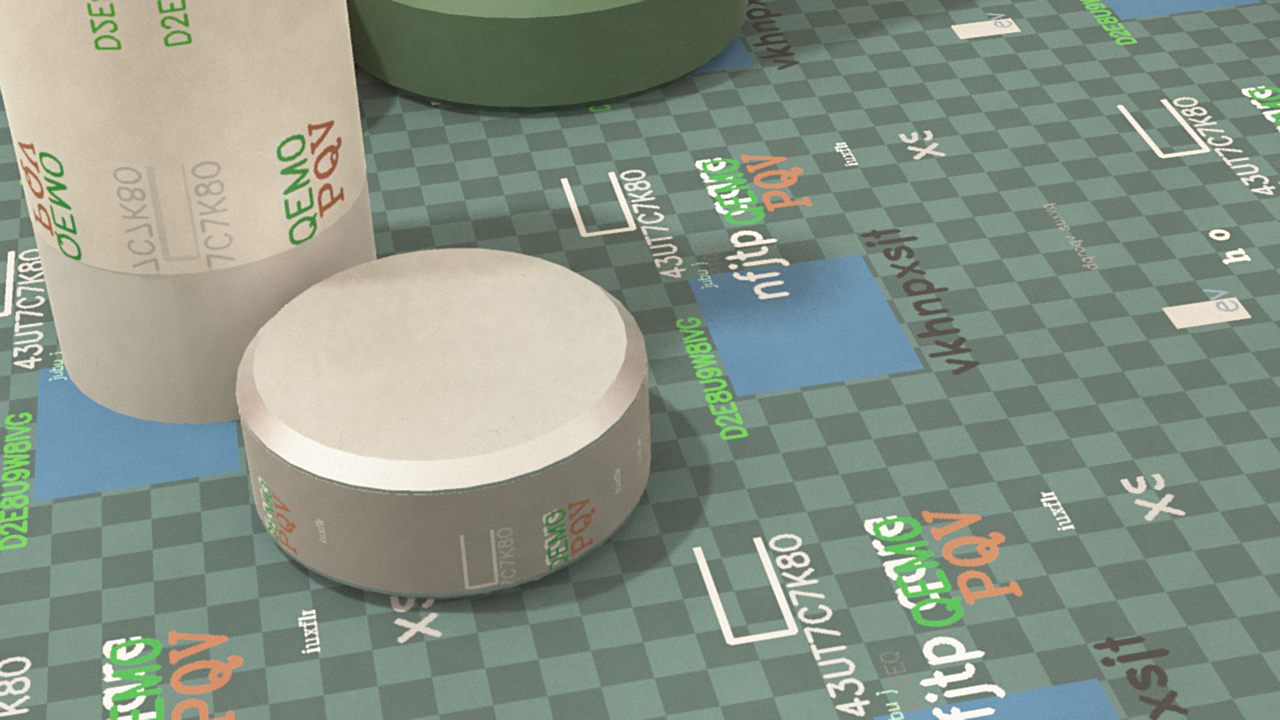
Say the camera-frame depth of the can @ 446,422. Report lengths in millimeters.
around 419 millimeters
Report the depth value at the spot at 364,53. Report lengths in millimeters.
around 608 millimeters
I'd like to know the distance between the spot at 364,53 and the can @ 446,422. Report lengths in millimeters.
around 217 millimeters
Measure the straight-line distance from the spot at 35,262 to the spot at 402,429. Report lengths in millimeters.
around 166 millimeters
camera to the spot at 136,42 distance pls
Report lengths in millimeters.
around 426 millimeters
